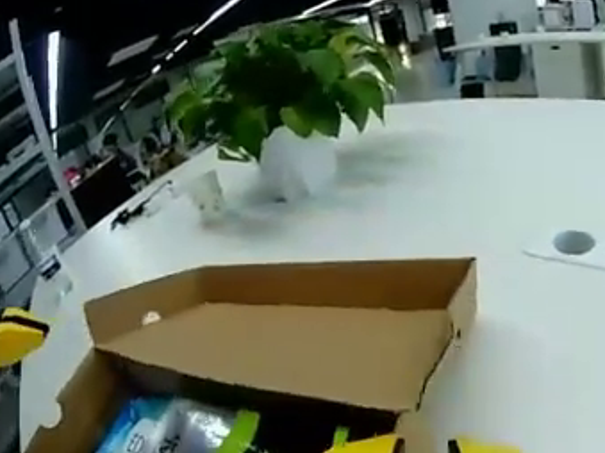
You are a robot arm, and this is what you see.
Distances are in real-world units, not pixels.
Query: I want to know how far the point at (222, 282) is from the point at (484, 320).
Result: 10.5 inches
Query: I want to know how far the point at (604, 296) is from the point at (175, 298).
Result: 15.9 inches
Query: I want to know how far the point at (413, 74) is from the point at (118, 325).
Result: 188.5 inches
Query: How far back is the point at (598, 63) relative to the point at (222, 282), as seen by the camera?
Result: 69.4 inches
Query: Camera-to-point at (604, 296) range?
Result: 8.6 inches
